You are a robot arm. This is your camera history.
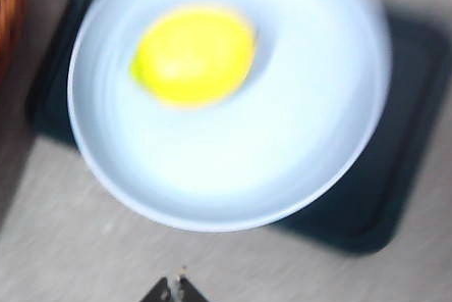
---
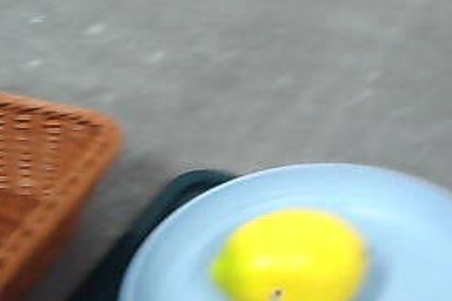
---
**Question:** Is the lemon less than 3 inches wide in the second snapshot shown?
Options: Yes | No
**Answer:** Yes

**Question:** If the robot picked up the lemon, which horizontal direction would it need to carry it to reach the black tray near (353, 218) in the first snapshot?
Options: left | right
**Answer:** right

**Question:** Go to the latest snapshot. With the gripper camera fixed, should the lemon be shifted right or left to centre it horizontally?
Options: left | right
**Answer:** left

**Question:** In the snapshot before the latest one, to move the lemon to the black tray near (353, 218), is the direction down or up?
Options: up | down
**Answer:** down

